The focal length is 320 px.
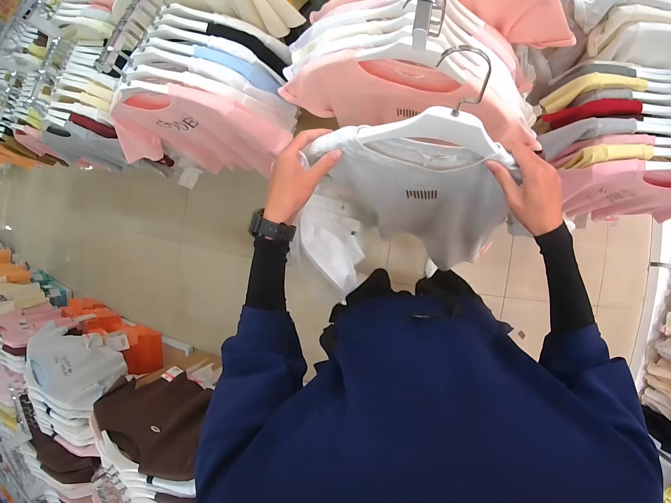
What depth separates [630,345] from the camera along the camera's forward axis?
1.23 metres

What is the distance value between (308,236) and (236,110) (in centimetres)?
31.5

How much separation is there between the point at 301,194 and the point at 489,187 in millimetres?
263

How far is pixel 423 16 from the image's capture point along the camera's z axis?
273mm

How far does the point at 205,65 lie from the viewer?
527 millimetres

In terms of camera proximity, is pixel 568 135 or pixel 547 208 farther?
pixel 568 135

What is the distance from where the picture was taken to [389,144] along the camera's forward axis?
0.41 meters

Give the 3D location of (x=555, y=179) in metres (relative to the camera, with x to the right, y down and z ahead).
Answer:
(0.259, -0.087, 0.305)

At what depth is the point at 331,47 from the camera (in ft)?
1.54

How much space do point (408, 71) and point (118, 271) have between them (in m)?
2.17

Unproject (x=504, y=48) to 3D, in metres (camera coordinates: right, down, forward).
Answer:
(0.290, -0.376, 0.430)

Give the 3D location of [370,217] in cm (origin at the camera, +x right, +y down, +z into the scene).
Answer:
(8.6, -8.3, 77.0)

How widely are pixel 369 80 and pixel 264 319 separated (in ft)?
1.40

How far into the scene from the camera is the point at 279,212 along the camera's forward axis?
39.4cm

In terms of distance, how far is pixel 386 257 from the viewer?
150.3 centimetres

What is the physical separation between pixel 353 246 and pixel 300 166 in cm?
32.4

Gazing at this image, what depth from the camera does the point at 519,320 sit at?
55.03 inches

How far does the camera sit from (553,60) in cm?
54.6

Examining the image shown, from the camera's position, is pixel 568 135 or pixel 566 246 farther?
pixel 568 135

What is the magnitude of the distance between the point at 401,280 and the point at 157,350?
158.4 cm
